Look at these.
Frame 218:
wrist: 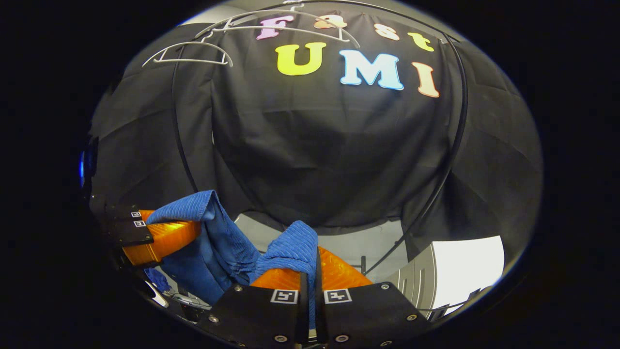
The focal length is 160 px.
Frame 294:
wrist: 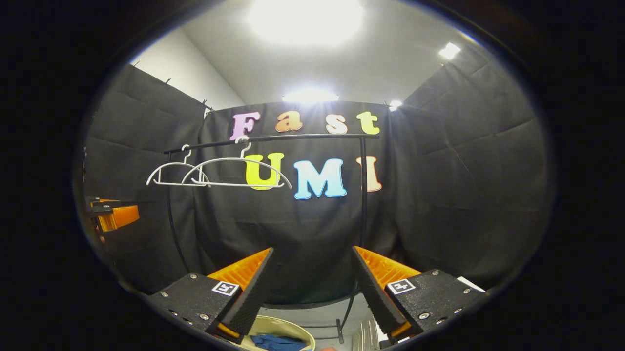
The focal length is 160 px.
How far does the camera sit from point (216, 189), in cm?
About 99.5 centimetres from the camera.

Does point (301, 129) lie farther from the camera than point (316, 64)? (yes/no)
no

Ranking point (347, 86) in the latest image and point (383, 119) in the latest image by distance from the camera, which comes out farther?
Probably point (347, 86) in the latest image.

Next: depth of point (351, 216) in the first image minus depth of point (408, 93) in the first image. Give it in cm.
It's 35.3 centimetres deeper.

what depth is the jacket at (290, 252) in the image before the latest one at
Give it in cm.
The camera is 11.1 centimetres from the jacket at (290, 252) in the image before the latest one.

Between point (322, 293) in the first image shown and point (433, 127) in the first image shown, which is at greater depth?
I'd go with point (433, 127) in the first image shown.

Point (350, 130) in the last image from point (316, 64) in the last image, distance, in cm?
They're about 166.0 centimetres apart.

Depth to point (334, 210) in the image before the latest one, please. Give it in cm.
The depth is 92.9 centimetres.

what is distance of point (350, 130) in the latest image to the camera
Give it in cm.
Looks like 120.7 centimetres.

